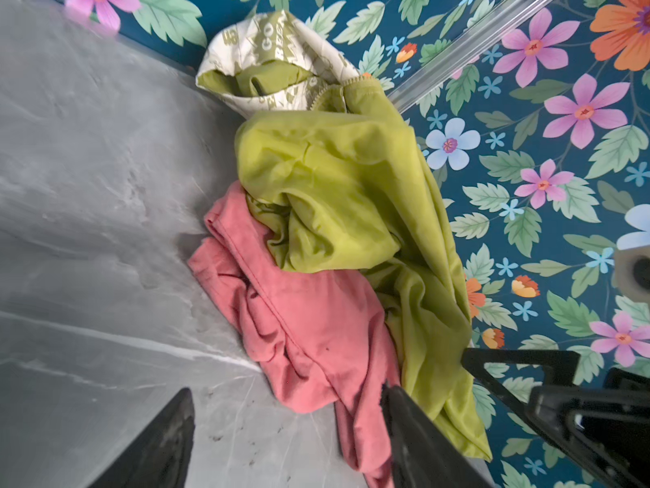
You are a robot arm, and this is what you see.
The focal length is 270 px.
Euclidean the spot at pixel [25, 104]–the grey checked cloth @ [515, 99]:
Grey checked cloth not found
